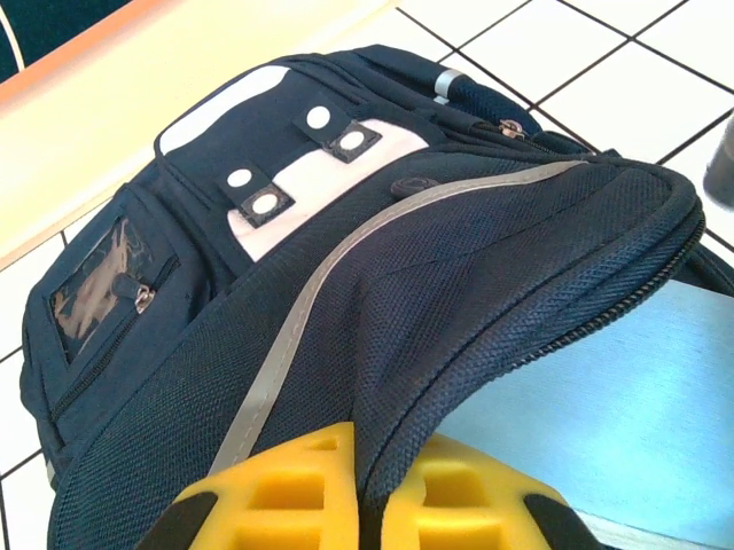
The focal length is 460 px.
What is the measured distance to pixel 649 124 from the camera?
326 millimetres

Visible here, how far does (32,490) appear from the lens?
1.064ft

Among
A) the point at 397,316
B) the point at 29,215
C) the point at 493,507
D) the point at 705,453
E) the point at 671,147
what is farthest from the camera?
the point at 29,215

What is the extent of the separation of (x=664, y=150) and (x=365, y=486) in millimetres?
347

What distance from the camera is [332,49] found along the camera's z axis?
0.453 m

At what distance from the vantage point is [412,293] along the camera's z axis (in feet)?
0.302

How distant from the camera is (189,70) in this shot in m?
0.427

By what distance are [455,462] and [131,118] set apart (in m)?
0.465

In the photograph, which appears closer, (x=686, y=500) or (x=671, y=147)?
(x=686, y=500)

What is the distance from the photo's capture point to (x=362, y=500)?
0.213 ft

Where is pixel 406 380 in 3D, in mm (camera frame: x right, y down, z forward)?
(6, 16, 71)

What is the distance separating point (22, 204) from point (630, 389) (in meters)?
0.515

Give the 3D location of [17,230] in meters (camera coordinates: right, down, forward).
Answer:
(-0.339, -0.046, 0.439)

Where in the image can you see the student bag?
(345, 288)

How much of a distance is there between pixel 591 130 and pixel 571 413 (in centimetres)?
27.5

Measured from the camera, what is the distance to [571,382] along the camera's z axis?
13.5cm

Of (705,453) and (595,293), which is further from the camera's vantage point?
(705,453)

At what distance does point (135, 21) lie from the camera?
379mm

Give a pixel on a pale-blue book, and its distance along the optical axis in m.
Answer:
(596, 401), 0.136 m
